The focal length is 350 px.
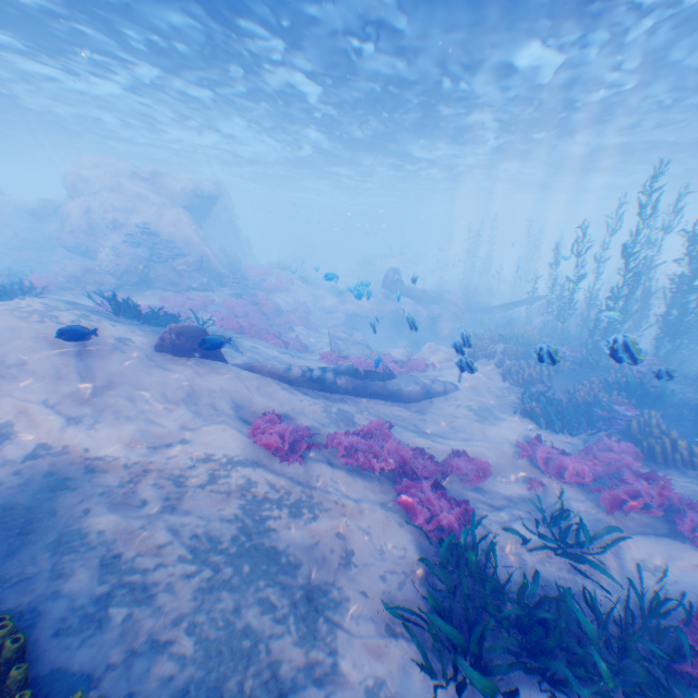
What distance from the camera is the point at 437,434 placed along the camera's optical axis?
1048 cm

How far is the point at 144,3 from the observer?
12.3m

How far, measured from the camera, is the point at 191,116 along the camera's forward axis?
2423 cm

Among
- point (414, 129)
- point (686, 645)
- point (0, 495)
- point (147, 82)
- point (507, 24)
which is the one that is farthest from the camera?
point (414, 129)

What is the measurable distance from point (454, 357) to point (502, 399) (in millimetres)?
3664

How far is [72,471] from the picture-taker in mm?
6051

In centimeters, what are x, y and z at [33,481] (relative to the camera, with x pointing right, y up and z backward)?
(-520, -218, -575)

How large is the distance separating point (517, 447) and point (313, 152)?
31.4m

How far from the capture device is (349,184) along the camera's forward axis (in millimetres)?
49531

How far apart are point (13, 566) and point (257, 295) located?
56.1 ft

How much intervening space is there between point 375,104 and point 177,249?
14.2m

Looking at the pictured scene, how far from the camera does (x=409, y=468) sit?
807cm

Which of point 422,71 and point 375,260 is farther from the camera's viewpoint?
point 375,260

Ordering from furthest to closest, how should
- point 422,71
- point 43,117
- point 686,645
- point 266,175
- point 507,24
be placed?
1. point 266,175
2. point 43,117
3. point 422,71
4. point 507,24
5. point 686,645

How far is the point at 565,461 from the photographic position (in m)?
8.55

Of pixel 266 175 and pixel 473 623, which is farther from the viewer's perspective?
pixel 266 175

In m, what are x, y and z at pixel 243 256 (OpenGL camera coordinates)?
(-11.37, 9.96, -37.72)

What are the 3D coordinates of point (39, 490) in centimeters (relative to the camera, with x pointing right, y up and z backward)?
(-498, -227, -562)

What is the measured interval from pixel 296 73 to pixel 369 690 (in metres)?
21.6

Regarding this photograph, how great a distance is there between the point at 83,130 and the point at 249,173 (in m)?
19.4

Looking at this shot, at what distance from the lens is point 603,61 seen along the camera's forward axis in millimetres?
13883

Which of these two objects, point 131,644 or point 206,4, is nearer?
point 131,644

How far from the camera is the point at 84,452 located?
6.46m
